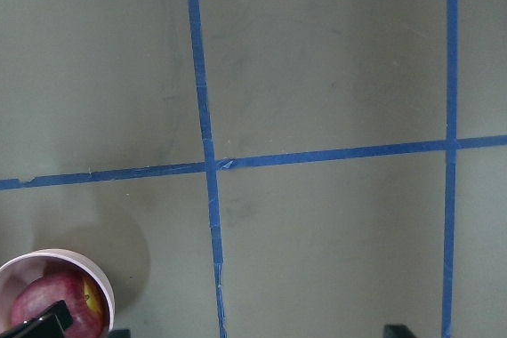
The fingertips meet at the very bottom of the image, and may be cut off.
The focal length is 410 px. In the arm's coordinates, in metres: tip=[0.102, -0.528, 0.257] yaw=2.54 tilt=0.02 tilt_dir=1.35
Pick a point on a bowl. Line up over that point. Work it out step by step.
Bowl: at (7, 282)
Spot straight below the gripper: (236, 214)
Error right in the picture ~ -0.216 m
Error up in the picture ~ -0.054 m
Picture right, in the arm's axes = (cos(yaw), sin(yaw)) = (cos(2.54), sin(2.54)) = (-0.824, 0.566)
Picture up, in the arm's axes = (-sin(yaw), cos(yaw)) = (-0.566, -0.824)
Move = error right * picture right + error up * picture up = -0.216 * (-0.824, 0.566) + (-0.054) * (-0.566, -0.824) = (0.209, -0.078) m
Target = tip + move = (0.102, -0.528) + (0.209, -0.078) = (0.311, -0.606) m
Distance to move = sqrt(0.209**2 + (-0.078)**2) = 0.223 m
Lined up before moving (within 0.02 m)? 0.223 >= 0.02, so no
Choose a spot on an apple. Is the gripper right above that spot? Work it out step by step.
Apple: at (73, 286)
Spot straight below the gripper: (236, 214)
Error right in the picture ~ -0.151 m
Error up in the picture ~ -0.055 m
Picture right, in the arm's axes = (cos(yaw), sin(yaw)) = (cos(2.54), sin(2.54)) = (-0.824, 0.566)
Picture up, in the arm's axes = (-sin(yaw), cos(yaw)) = (-0.566, -0.824)
Move = error right * picture right + error up * picture up = -0.151 * (-0.824, 0.566) + (-0.055) * (-0.566, -0.824) = (0.156, -0.040) m
Target = tip + move = (0.102, -0.528) + (0.156, -0.040) = (0.258, -0.568) m
Distance to move = sqrt(0.156**2 + (-0.040)**2) = 0.161 m
Lined up (within 0.02 m)? 0.161 >= 0.02, so no
